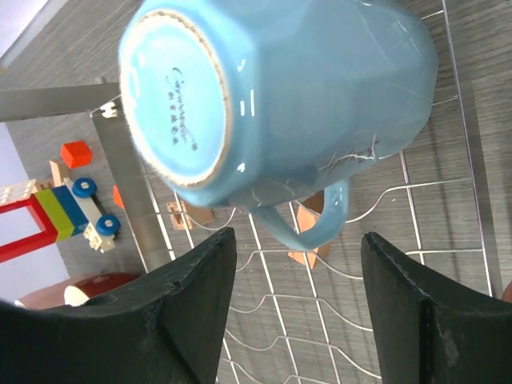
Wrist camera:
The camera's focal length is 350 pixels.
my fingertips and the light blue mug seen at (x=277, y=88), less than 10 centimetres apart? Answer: Yes.
